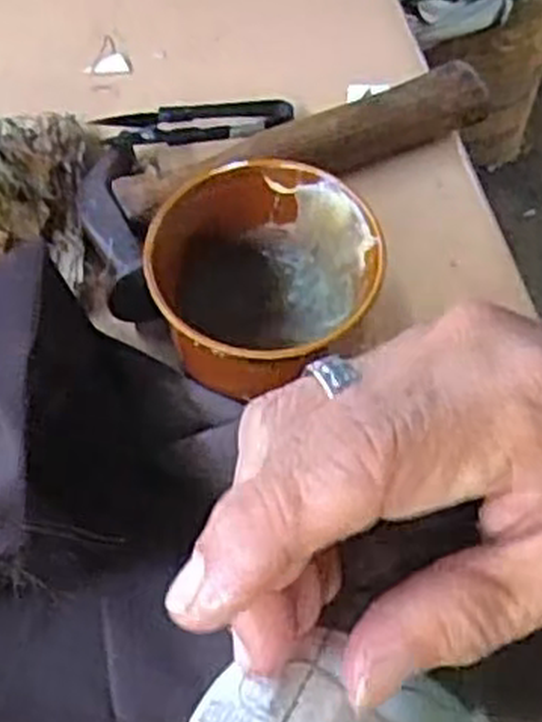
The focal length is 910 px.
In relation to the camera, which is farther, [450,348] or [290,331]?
[290,331]

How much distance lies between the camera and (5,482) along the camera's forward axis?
28.4cm

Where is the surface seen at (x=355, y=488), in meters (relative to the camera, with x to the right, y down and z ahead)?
(0.014, 0.021, 0.152)

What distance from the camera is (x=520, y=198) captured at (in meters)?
1.420

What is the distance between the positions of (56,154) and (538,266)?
1.033 meters

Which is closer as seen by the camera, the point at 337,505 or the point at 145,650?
the point at 337,505

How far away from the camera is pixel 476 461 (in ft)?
0.518

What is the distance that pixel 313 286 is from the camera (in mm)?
372

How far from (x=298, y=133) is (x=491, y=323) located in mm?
258

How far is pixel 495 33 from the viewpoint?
1127 millimetres

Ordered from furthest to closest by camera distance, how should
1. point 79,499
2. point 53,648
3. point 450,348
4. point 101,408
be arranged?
point 101,408
point 79,499
point 53,648
point 450,348

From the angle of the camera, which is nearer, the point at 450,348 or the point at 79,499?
the point at 450,348

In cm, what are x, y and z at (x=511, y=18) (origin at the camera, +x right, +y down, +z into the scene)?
(29.9, -42.7, 111.8)

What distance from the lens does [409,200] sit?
42.4 cm

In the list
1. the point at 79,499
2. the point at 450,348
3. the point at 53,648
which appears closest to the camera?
the point at 450,348

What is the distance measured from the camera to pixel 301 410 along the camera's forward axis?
7.22 inches

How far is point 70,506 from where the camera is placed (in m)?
0.307

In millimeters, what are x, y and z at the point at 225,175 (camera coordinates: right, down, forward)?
(-18, -73, 354)

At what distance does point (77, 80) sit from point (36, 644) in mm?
303

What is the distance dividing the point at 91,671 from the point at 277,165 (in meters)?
0.195

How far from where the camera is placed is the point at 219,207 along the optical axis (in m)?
0.361

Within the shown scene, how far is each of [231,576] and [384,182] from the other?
305 mm

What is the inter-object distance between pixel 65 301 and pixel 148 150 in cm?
9.7
